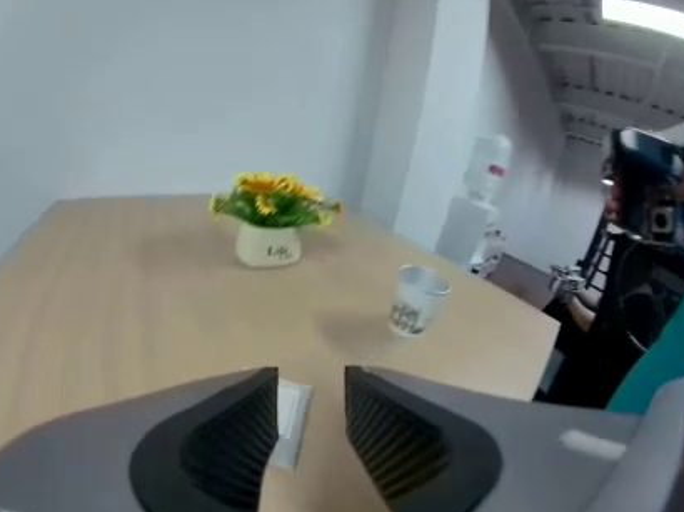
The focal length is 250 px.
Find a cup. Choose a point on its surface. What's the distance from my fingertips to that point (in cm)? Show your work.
Where the fingertips would meet: pixel (325, 365), depth ~ 11.0 cm
Cup: pixel (417, 299), depth ~ 31.0 cm
Forward = object depth - fingertip depth = 31.0 - 11.0 = 20.0 cm
Right of the fingertips ~ 13.5 cm
Down from the fingertips ~ 1.2 cm
Distance = sqrt(forward**2 + right**2 + down**2) = sqrt(20.0**2 + 13.5**2 + 1.2**2) = 24.2 cm
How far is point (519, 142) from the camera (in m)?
2.31
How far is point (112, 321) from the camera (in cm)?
25.5
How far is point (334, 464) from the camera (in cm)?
16.5
